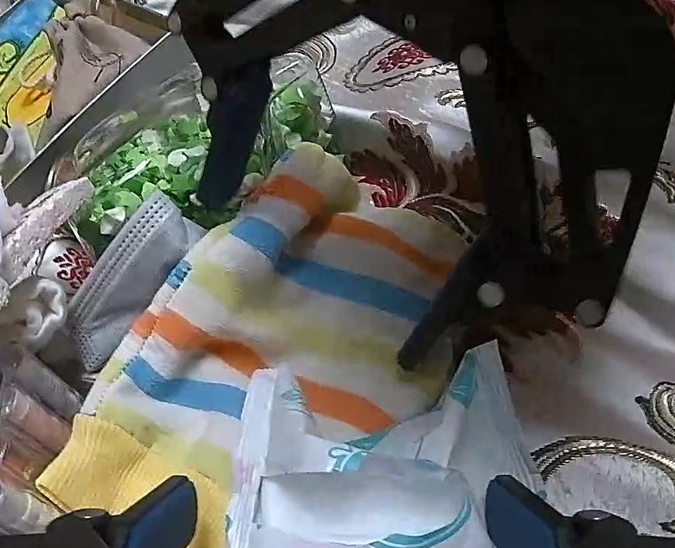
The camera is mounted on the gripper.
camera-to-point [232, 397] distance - 197 mm
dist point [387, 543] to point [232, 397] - 82 mm
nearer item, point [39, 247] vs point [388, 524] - Point [388, 524]
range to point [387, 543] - 139 mm
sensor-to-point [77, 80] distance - 344 mm
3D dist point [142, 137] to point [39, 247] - 106 mm
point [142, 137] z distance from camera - 291 mm
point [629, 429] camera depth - 174 mm
